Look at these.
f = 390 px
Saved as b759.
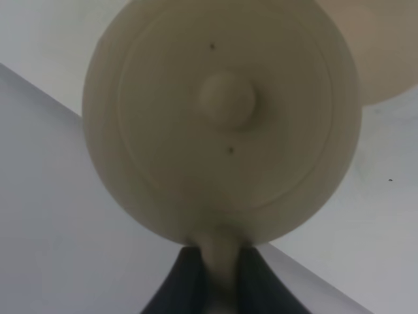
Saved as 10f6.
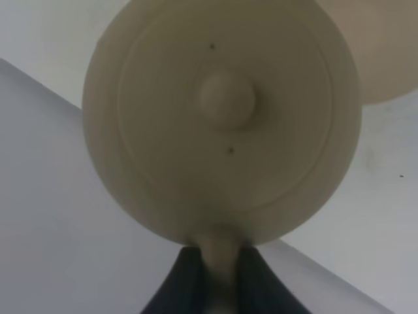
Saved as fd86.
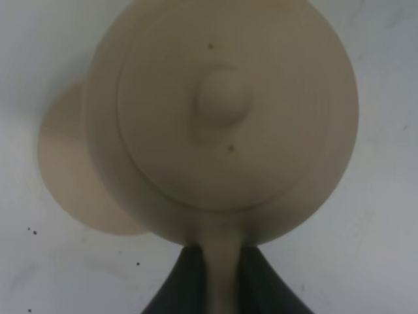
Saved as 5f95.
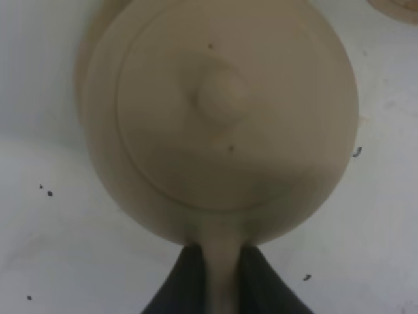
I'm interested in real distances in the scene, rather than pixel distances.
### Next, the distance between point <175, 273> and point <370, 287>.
5.7 inches

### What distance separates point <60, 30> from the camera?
6.4 inches

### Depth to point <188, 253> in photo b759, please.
4.4 inches

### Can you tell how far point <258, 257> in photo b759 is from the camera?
4.3 inches

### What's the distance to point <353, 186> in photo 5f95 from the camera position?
7.3 inches

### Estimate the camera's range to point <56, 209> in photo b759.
13.4 inches

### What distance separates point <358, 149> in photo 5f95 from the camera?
7.0 inches

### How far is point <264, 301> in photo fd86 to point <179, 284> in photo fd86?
0.8 inches

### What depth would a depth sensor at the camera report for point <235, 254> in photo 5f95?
4.4 inches

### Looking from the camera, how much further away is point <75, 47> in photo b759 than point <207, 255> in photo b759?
6.5 inches

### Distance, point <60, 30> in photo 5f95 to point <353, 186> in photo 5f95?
5.7 inches

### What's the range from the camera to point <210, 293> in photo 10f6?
4.1 inches

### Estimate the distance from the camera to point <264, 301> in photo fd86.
3.4 inches

